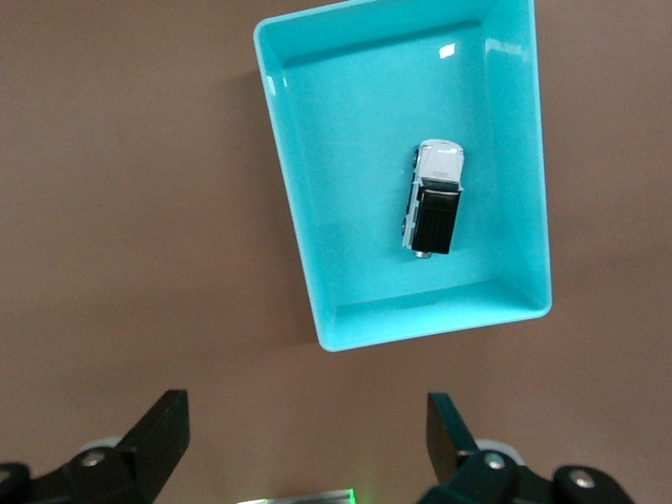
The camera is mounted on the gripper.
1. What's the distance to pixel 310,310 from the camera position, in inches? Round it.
About 20 inches from the camera.
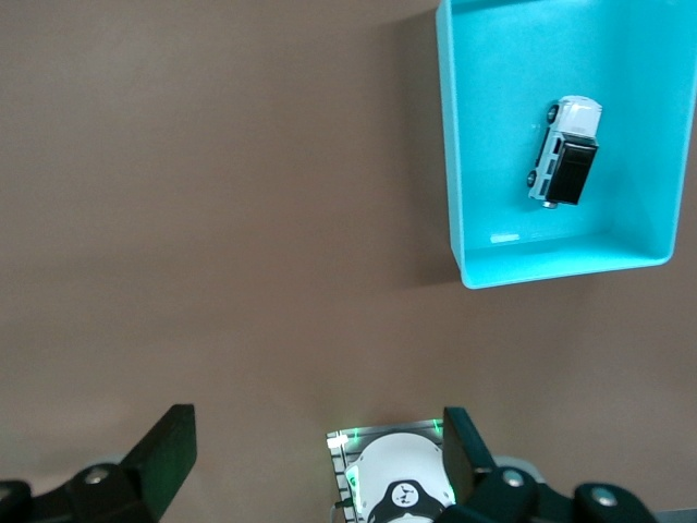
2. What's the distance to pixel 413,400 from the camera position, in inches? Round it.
About 26 inches from the camera.
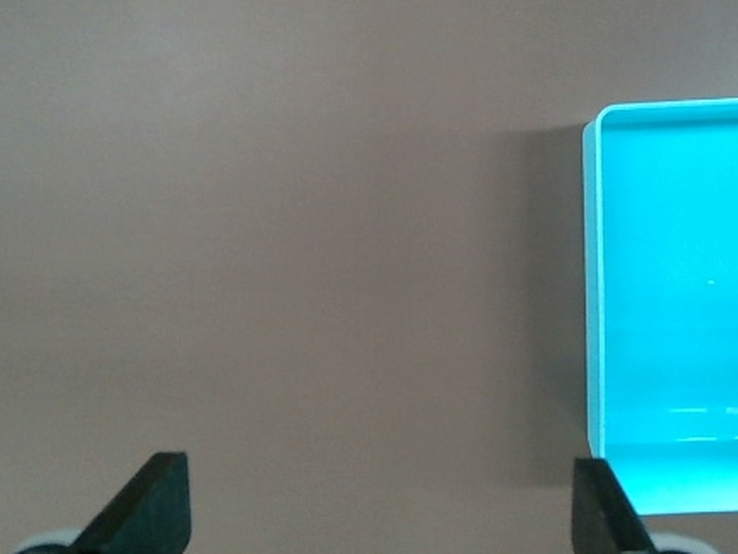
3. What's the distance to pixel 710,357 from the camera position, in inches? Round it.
About 23 inches from the camera.
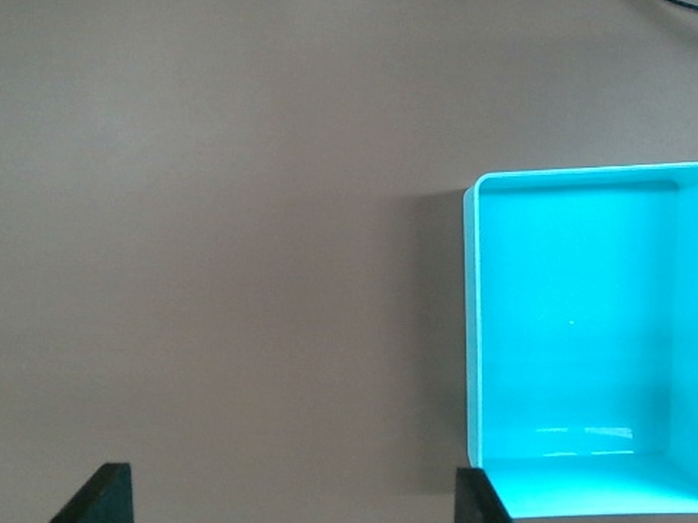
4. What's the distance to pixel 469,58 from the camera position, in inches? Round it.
About 22 inches from the camera.
